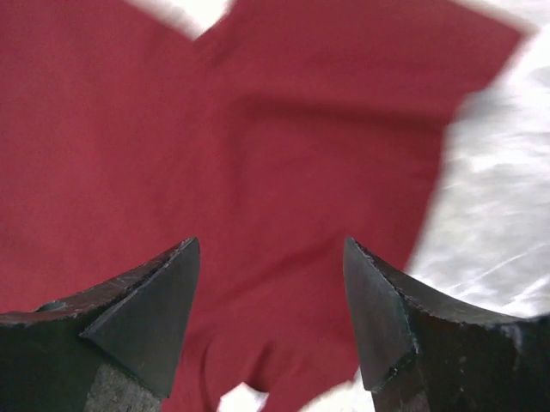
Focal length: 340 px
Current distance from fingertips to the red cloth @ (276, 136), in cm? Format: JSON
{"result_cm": 12.6}

